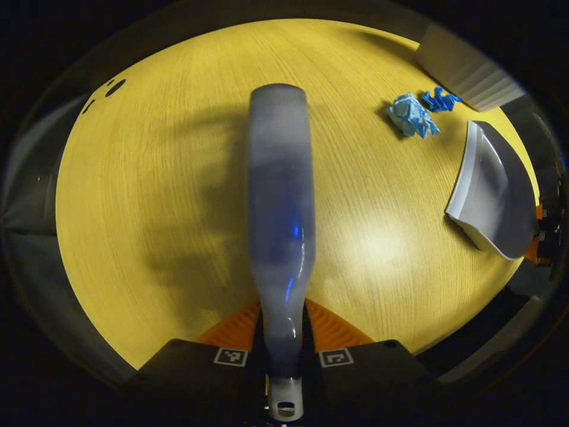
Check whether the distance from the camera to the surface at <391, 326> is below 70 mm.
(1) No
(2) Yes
(1) No

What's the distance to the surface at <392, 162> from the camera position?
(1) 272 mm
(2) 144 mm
(2) 144 mm

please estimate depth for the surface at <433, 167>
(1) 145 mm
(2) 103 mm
(1) 145 mm

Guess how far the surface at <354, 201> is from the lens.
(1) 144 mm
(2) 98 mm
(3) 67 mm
(1) 144 mm

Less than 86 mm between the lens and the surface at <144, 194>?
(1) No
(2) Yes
(1) No

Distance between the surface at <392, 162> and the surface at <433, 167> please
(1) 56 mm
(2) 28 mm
(1) 56 mm

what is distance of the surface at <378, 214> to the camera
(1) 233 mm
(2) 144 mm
(2) 144 mm

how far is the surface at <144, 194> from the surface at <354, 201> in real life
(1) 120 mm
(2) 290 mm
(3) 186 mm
(3) 186 mm

